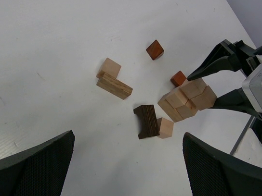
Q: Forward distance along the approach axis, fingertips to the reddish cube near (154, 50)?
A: 0.286 metres
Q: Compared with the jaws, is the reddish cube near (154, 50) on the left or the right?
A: right
